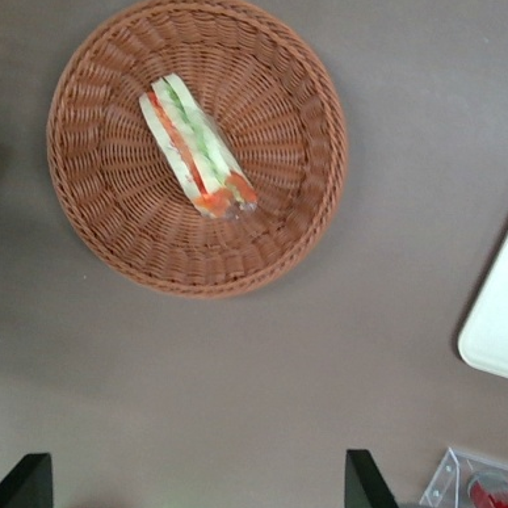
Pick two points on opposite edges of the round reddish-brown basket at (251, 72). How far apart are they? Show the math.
Actual size ≈ 28.8 cm
Opposite edges: (49, 145), (345, 145)
Size in the image = 345 - 49 = 296 px
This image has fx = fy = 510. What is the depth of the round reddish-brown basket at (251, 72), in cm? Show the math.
Distance = focal length * actual size / size in the image = 510 * 28.8 / 296 = 49.6 cm
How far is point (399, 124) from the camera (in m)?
0.544
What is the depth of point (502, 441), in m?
0.656
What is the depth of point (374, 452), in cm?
65.9
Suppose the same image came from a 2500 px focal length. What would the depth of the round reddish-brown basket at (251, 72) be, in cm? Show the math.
Distance = focal length * actual size / size in the image = 2500 * 28.8 / 296 = 243.2 cm
